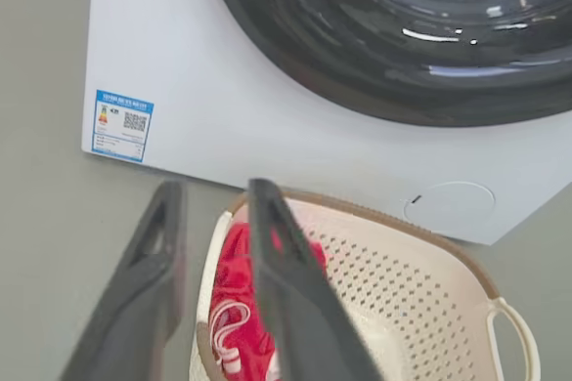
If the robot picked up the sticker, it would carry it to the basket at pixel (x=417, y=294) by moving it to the right in the frame.
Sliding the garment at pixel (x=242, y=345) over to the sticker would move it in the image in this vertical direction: up.
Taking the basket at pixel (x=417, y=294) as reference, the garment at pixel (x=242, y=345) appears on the left side in the photo.
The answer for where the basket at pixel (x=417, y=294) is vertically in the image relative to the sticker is down.
